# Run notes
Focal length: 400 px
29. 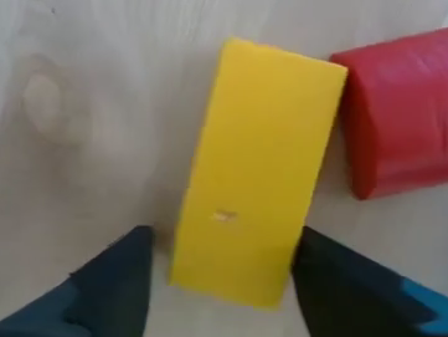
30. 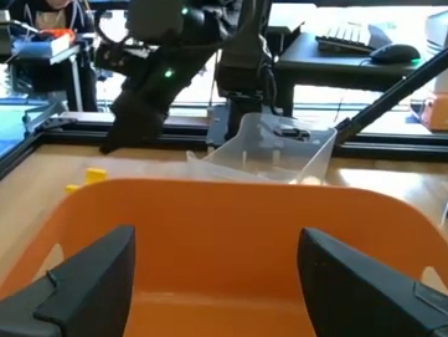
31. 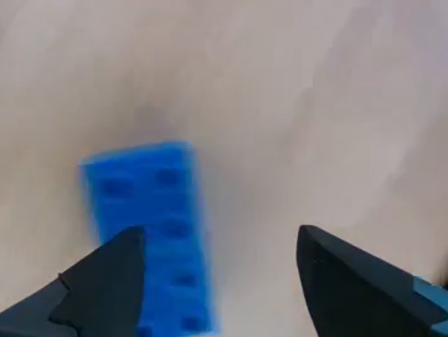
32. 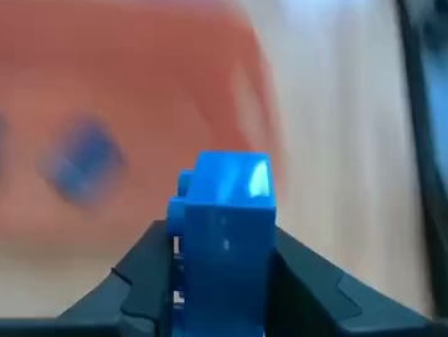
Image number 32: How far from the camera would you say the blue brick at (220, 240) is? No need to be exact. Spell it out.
eight centimetres
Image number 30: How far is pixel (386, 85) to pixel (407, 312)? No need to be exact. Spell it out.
one hundred two centimetres
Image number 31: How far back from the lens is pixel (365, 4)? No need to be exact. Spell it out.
sixteen centimetres
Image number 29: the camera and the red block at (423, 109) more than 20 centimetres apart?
no
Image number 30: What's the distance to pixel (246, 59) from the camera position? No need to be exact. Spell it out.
sixty-three centimetres
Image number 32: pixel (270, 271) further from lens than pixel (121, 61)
no
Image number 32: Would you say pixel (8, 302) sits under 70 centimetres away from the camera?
yes
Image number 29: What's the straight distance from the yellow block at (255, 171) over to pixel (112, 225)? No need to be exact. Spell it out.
five centimetres
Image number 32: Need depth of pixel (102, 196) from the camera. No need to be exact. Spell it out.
thirty-four centimetres
